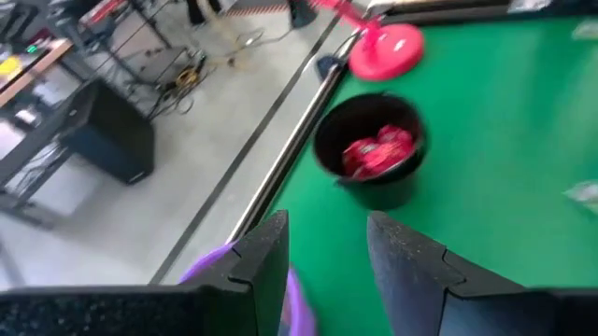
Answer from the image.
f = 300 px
Using a heat-style depth colormap where near is light and far is dark, would the black cup at 370,111 or the purple cup at 302,316 be the darker patch? Answer the black cup at 370,111 or the purple cup at 302,316. Format: JSON
Answer: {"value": "the black cup"}
In the camera view, is neither 'the gripper is left of the black cup at 370,111' nor 'the black cup at 370,111 is right of the gripper' false? Format: JSON
Answer: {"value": "yes"}
To get farther from the black cup at 370,111, which way should the gripper slide sideways in the camera's view, left or right? Format: JSON
Answer: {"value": "left"}
Were both items moved onto the same ray from the camera without changing their distances, which would be the occluder, the black cup at 370,111 or the purple cup at 302,316? Format: JSON
Answer: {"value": "the purple cup"}
